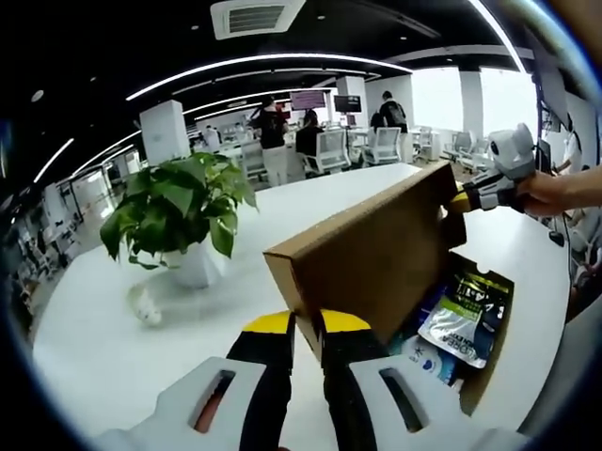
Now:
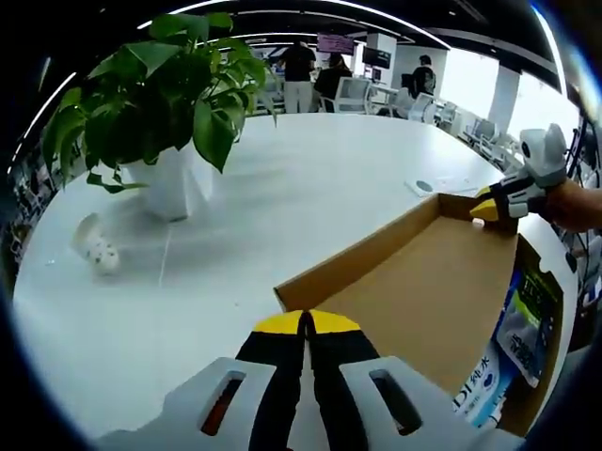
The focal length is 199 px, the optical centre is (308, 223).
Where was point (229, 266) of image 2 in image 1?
[242, 313]
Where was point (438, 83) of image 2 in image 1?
[409, 110]
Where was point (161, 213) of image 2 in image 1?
[189, 284]
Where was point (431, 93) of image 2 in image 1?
[402, 124]
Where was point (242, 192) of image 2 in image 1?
[244, 264]
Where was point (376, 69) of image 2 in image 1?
[350, 114]
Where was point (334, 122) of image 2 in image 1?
[313, 187]
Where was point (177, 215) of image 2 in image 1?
[201, 285]
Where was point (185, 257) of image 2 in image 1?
[212, 311]
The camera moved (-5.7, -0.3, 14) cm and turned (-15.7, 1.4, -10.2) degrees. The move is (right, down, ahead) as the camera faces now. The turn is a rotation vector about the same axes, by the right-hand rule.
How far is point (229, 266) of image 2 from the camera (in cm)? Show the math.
Match in image 1: (242, 313)
Lens distortion: too large to triangulate
Depth by eye ≈ 22.9 cm
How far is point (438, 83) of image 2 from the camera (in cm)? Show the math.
Match in image 1: (409, 110)
Lens distortion: too large to triangulate
Depth by eye ≈ 342.2 cm
